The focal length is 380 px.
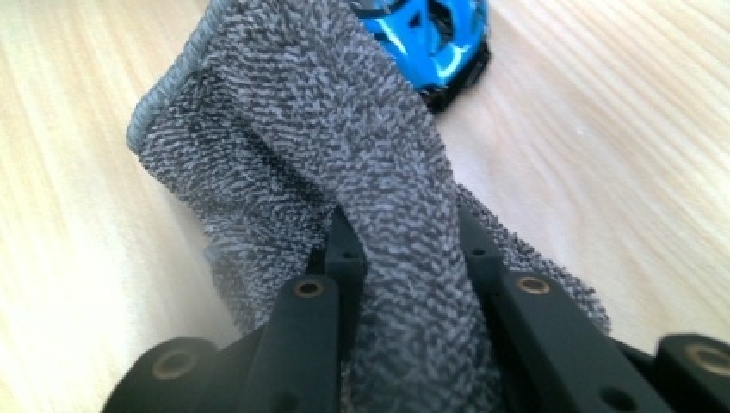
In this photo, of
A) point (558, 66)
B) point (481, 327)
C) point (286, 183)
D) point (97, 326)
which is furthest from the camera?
point (558, 66)

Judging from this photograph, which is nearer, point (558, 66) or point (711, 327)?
point (711, 327)

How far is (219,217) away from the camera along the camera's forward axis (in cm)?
10.4

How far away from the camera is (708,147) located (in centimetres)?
12.8

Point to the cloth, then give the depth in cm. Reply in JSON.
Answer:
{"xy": [345, 147], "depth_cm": 8.3}

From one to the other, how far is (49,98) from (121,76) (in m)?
0.03

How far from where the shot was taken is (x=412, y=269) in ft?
0.23

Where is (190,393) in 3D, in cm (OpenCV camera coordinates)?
(-2.4, 2.6, 5.2)

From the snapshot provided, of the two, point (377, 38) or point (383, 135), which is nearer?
point (383, 135)

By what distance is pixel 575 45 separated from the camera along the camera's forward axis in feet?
0.48

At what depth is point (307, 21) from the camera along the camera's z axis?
0.273 ft

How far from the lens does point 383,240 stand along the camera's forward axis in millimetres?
74

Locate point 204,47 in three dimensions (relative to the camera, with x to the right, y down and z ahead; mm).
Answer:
(-39, -38, 90)

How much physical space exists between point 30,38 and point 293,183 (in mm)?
160

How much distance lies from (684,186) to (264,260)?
13.6 cm

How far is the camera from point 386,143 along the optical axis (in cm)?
8.1

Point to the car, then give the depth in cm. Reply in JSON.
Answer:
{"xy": [431, 33], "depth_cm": 12.5}

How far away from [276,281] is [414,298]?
41mm

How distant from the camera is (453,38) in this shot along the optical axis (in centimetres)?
12.4
